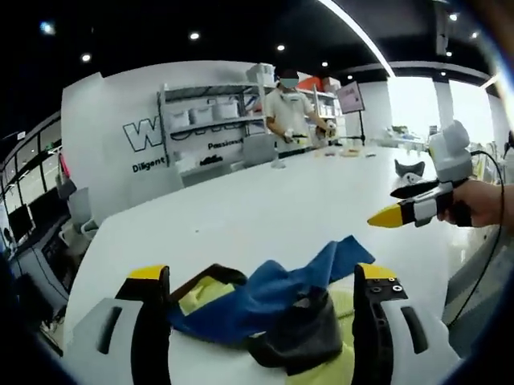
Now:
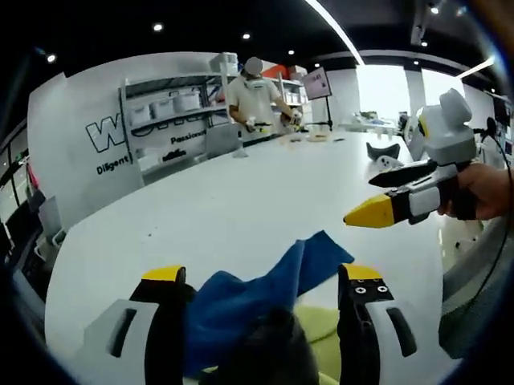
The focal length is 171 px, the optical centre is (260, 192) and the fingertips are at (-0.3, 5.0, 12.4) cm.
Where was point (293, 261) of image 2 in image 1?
[327, 257]
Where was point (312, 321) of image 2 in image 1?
[339, 302]
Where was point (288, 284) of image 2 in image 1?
[323, 273]
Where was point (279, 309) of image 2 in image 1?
[317, 287]
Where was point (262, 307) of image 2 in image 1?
[303, 287]
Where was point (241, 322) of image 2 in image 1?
[286, 297]
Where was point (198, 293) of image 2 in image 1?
[252, 276]
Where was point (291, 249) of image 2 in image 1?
[325, 247]
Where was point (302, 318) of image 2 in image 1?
[333, 297]
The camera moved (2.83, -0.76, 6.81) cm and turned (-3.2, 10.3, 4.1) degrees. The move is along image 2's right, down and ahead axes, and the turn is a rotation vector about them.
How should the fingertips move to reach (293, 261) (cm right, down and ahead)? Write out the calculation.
Match in image 1: (327, 257)
Lens distortion: too large to triangulate
Depth by eye: about 21.6 cm
Right of the camera: about 4.5 cm
Down from the camera: about 9.4 cm
From the fingertips = (right, down, depth) - fingertips = (4.5, 9.4, 21.6) - (-0.3, 5.0, 12.4) = (4.8, 4.4, 9.2) cm
Between the fingers? no
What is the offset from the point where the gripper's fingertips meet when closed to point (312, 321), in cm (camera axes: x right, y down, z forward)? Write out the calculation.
Match in image 1: (339, 302)
Lens distortion: too large to triangulate
Depth by eye: about 14.7 cm
Right of the camera: about 5.9 cm
Down from the camera: about 14.8 cm
From the fingertips = (right, down, depth) - fingertips = (5.9, 14.8, 14.7) - (-0.3, 5.0, 12.4) = (6.2, 9.8, 2.3) cm
Between the fingers? no
